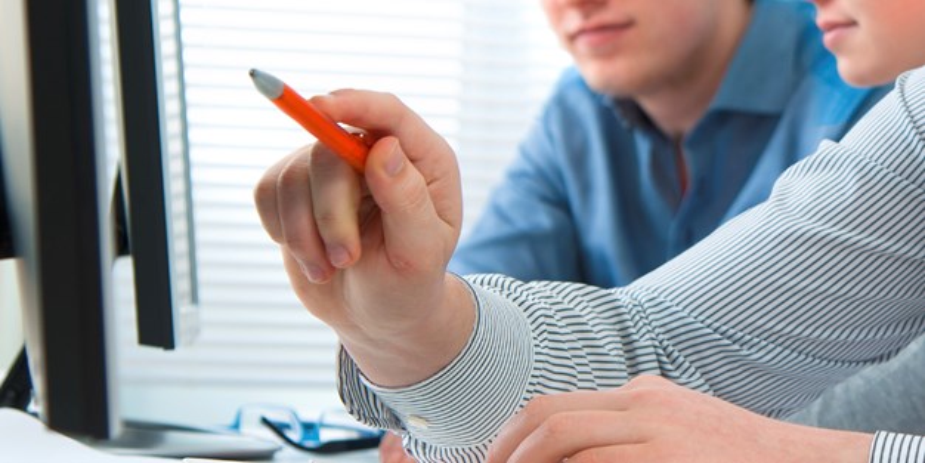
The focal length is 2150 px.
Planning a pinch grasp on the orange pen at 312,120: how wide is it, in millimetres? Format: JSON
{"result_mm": 9}
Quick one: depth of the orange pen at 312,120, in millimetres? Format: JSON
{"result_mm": 878}
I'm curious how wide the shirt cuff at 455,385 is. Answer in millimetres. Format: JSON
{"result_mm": 92}
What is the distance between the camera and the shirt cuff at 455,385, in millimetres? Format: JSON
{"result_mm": 1077}
